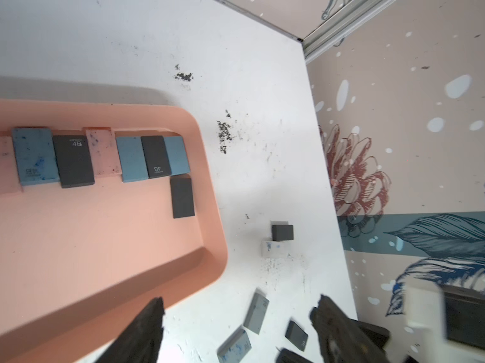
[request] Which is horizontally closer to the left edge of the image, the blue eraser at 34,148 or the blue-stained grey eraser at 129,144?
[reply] The blue eraser
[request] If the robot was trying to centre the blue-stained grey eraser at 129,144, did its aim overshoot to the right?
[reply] Yes
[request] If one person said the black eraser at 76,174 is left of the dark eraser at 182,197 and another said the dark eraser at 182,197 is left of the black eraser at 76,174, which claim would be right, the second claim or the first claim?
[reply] The first claim
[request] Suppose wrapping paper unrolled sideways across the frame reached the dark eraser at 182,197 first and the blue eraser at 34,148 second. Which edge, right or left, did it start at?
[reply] Right
